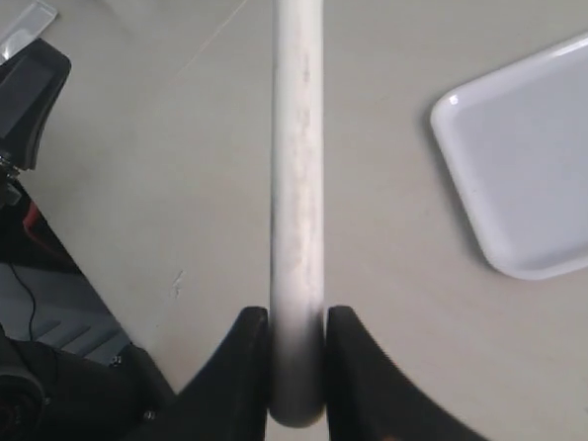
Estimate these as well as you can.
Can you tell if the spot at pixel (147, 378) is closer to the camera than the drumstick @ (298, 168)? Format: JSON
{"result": false}
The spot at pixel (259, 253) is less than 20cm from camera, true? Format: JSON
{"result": false}
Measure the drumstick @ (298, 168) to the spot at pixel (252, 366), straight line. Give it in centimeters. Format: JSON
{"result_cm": 4.6}
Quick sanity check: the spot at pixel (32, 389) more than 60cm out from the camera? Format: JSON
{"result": false}
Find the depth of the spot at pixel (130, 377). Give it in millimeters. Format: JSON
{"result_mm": 416}
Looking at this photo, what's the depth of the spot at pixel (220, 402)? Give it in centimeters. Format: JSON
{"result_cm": 7.7}
